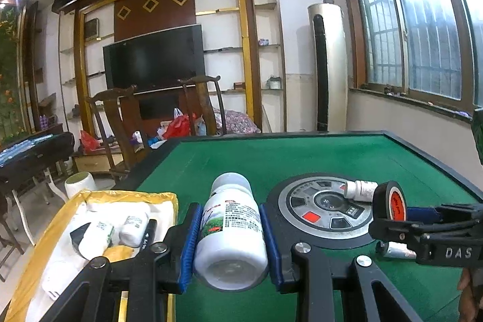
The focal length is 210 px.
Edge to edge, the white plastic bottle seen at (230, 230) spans 2.8 cm.
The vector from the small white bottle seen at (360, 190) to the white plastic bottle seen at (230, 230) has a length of 30.7 cm.
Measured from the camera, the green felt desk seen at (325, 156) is 52.1 cm away.
